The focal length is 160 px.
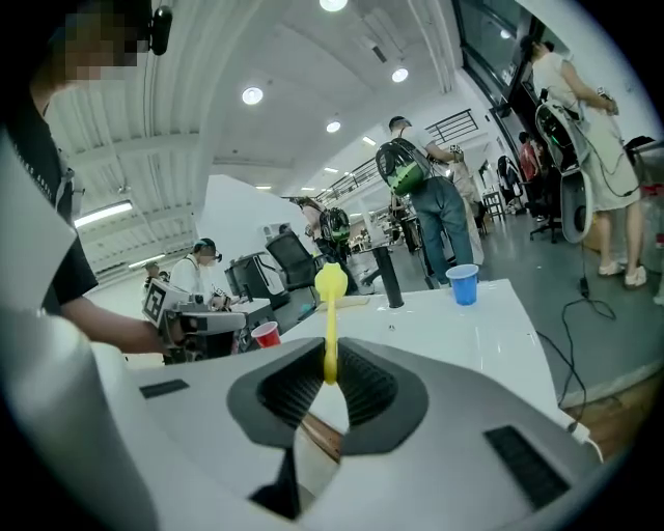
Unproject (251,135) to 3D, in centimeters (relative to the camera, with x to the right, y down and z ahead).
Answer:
(-220.2, -345.1, 332.2)

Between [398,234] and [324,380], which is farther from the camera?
[398,234]

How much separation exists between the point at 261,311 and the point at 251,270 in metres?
1.716

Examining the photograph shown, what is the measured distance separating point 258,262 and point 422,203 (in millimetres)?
2605

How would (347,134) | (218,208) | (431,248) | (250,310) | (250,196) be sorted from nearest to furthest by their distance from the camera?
(250,310) → (431,248) → (218,208) → (250,196) → (347,134)

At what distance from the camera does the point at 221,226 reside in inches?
121.93

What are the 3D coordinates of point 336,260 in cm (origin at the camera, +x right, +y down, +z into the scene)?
(5.7, -0.6, 195.8)

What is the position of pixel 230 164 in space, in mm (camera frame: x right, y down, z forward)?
(-3042, -2917, 3787)

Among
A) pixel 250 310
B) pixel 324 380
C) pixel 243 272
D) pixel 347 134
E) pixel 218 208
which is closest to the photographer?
pixel 324 380

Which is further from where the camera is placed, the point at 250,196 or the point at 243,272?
the point at 250,196

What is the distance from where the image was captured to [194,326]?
161 mm

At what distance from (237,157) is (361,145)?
4.433 meters

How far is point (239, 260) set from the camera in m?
2.559

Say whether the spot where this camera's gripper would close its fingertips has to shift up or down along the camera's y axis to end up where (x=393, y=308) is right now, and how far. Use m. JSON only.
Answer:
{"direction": "down", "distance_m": 0.083}

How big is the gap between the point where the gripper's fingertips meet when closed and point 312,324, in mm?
450

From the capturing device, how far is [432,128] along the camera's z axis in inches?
144.85

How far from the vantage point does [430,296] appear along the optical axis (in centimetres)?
39.3

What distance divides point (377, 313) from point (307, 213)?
1781 mm

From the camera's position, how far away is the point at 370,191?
18.431ft

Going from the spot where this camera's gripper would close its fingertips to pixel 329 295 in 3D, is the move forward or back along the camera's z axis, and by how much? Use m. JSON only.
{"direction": "forward", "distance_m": 0.050}

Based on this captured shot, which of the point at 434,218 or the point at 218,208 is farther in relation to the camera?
the point at 218,208

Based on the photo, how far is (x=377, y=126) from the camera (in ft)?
14.916

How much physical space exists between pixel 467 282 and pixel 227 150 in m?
5.617

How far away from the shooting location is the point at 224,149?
11.083 ft

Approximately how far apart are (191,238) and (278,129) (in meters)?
3.779

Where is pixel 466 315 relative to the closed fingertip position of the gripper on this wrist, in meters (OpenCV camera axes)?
(0.289, 0.062, 0.154)

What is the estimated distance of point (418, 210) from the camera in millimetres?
1281
